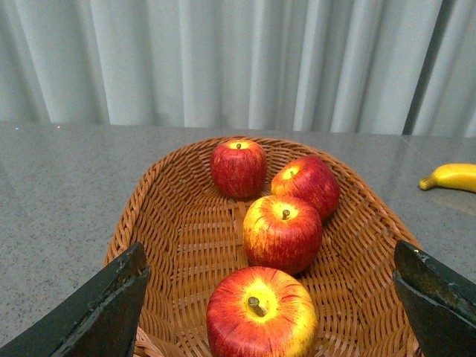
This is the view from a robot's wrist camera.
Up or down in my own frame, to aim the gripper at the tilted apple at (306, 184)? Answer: down
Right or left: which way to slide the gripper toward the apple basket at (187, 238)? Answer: left
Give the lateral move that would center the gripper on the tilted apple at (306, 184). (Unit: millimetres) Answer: right by 59 millimetres
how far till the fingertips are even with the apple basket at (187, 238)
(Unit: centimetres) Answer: 16.8 centimetres
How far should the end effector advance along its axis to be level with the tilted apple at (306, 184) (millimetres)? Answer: 174 millimetres
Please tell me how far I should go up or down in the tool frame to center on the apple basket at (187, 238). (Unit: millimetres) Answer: down by 140 millimetres
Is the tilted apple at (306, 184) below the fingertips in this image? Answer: no
